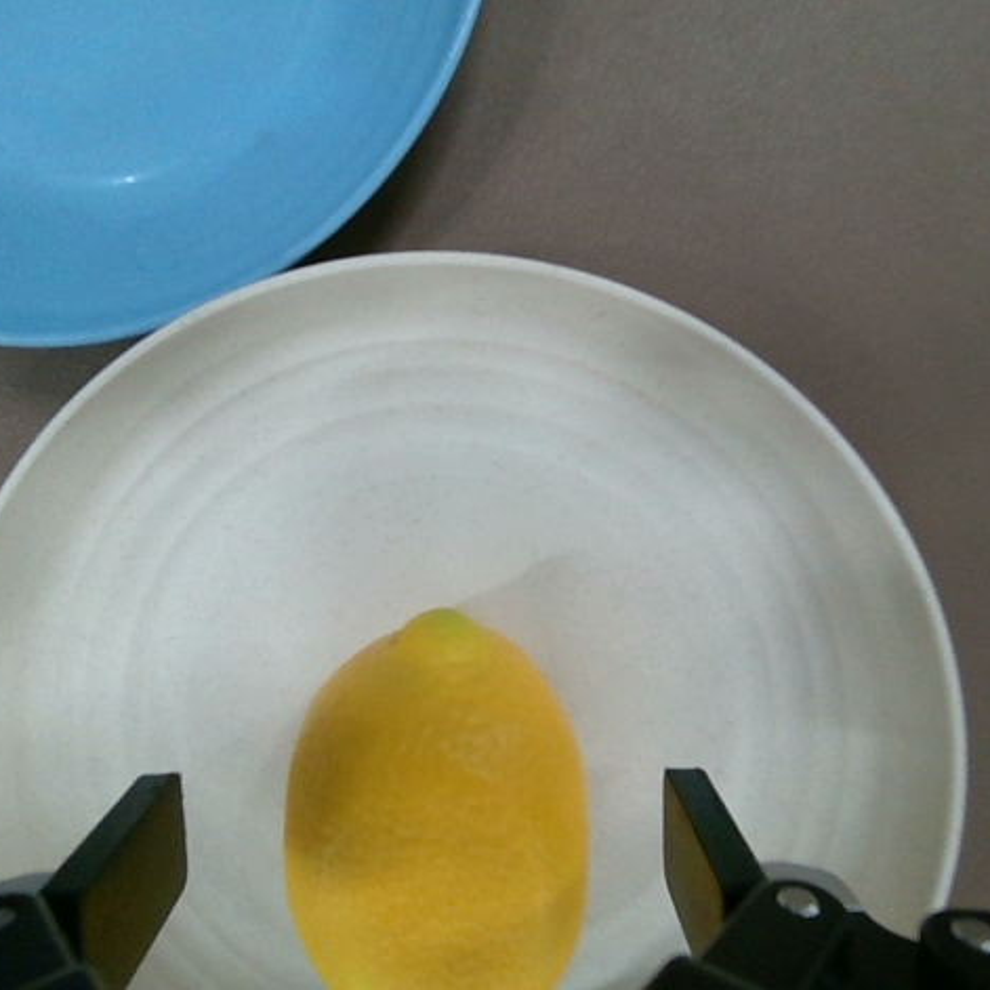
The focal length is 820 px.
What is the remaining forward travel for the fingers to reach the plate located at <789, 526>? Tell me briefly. The plate located at <789, 526>: 1.2cm.
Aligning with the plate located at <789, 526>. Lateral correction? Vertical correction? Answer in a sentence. Correction is 7.6cm right and 5.1cm up.
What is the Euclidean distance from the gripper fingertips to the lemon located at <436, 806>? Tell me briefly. approx 0.9cm
